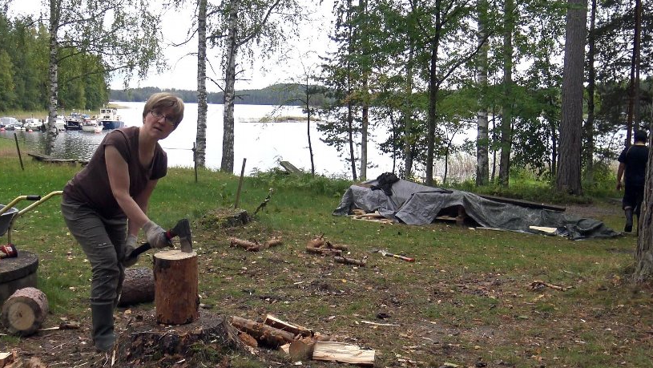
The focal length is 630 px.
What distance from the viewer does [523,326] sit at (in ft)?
17.2

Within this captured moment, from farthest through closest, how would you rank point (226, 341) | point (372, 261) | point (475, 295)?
1. point (372, 261)
2. point (475, 295)
3. point (226, 341)

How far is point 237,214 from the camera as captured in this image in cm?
879

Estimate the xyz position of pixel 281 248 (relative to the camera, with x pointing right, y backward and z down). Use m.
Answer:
(-0.57, -7.98, 0.83)

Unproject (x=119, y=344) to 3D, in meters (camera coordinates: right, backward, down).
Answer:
(-1.16, -3.46, 0.90)

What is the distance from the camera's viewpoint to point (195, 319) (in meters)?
3.57

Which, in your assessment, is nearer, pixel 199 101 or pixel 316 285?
pixel 316 285

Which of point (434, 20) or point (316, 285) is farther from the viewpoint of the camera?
point (434, 20)

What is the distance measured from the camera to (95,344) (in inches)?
155

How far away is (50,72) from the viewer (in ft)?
64.8

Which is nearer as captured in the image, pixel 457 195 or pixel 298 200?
pixel 457 195

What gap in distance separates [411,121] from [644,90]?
8.03 metres

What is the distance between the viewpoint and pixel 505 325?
5263 millimetres

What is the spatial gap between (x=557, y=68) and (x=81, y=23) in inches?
650

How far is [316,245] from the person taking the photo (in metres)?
8.01

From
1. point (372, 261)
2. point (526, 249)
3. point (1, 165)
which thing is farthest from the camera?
point (1, 165)

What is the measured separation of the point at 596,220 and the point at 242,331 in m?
9.63

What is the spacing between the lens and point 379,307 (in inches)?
226

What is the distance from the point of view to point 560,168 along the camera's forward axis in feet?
52.6

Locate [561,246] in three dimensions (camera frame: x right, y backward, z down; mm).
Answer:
(3616, -9869, 968)

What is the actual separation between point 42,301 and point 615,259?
7.30m

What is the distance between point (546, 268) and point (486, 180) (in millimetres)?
13578

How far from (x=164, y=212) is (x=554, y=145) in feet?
50.2
